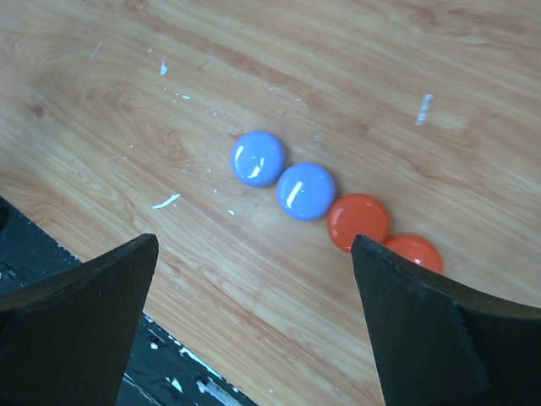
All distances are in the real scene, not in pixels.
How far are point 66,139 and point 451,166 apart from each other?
15.50 inches

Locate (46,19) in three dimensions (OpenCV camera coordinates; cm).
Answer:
(-26.4, -21.5, 38.7)

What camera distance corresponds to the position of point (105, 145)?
0.355 m

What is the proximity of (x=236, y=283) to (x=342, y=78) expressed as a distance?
0.207 meters

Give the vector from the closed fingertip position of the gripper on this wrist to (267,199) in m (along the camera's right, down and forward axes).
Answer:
(0.006, -0.021, 0.151)

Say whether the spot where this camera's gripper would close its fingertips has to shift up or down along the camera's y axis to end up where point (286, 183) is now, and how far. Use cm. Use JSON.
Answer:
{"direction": "up", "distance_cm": 3.4}

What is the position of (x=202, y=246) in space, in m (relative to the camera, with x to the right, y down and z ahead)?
(-0.063, 0.044, 0.317)

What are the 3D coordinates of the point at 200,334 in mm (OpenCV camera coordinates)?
(-64, 128, 314)

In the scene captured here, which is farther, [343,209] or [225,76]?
[225,76]

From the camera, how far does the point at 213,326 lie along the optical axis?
31.0 cm

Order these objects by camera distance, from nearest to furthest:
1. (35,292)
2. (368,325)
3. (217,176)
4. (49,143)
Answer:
(35,292), (368,325), (217,176), (49,143)

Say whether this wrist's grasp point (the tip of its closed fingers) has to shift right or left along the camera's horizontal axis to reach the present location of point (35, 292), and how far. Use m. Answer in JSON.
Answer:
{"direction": "left", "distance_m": 0.054}

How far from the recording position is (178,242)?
32.4cm

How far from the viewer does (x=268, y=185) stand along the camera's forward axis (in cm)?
29.9

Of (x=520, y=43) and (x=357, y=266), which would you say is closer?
(x=357, y=266)

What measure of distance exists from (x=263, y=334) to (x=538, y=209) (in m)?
0.240

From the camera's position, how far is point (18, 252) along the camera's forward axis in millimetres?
383

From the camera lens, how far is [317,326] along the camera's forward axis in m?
0.283

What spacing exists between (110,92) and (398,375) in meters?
0.373

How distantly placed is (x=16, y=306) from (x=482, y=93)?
306 millimetres

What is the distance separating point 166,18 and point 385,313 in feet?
1.159

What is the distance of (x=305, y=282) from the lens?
0.941ft

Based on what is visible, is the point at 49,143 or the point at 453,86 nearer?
the point at 453,86

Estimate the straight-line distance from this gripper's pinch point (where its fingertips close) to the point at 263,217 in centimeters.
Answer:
15.1

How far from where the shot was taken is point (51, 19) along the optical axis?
0.384m

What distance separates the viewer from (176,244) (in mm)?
325

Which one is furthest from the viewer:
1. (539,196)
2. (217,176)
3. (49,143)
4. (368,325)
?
(49,143)
